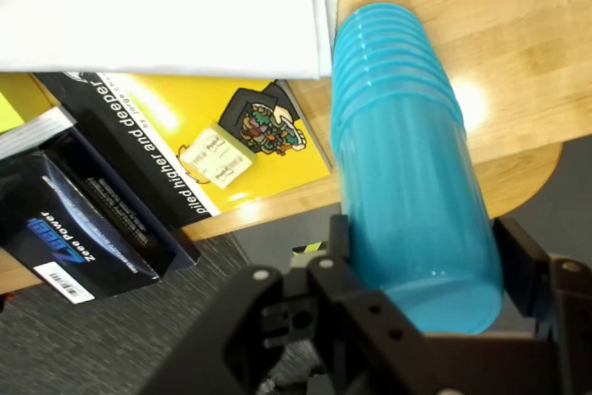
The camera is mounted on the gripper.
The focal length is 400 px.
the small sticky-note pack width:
5.1 cm
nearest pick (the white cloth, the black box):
the white cloth
